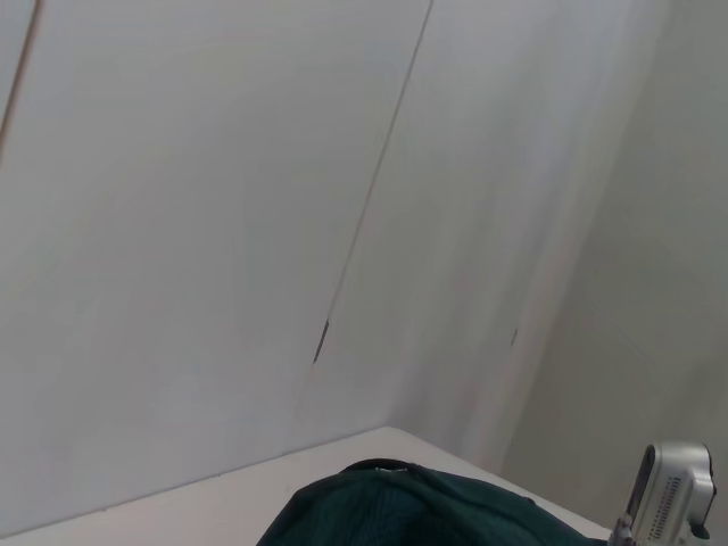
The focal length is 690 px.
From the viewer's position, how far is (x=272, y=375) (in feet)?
2.019

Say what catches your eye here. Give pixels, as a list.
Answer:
- teal fabric (421, 514)

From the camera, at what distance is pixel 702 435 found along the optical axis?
4.847ft

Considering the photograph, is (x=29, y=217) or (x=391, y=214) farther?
(x=391, y=214)

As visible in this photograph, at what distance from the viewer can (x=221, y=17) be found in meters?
0.429

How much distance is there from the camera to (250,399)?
599 mm

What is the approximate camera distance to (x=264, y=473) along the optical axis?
2.085 feet

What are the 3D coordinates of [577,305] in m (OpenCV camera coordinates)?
(0.507, 0.068, 1.600)

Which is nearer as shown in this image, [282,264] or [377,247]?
[282,264]

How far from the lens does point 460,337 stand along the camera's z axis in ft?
3.385

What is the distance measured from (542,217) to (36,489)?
0.960 m

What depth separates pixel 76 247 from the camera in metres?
0.393

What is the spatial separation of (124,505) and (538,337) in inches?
45.00

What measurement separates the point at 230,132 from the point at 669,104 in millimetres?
1365

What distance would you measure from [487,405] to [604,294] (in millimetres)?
465

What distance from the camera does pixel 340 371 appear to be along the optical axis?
28.69 inches

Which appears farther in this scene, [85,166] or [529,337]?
[529,337]

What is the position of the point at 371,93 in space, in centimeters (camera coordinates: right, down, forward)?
(1.3, -15.9, 60.4)
